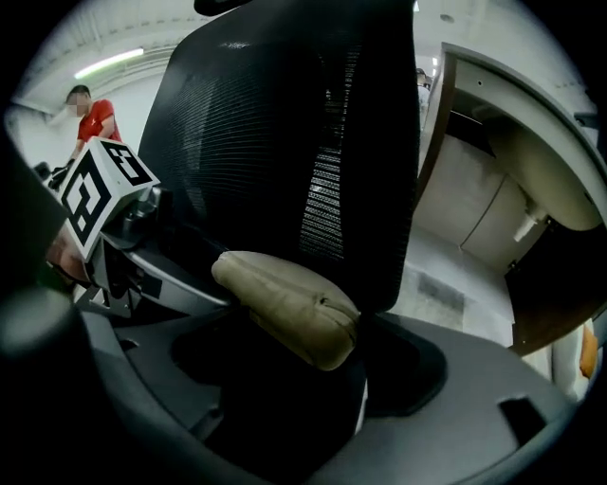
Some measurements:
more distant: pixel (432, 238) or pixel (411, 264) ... pixel (432, 238)
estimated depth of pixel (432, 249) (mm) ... 510
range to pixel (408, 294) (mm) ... 569
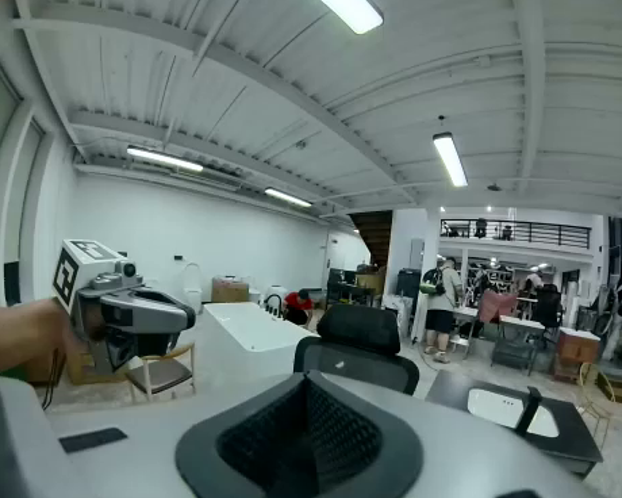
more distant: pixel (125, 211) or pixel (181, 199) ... pixel (181, 199)
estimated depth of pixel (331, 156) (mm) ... 3052
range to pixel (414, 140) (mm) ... 2268
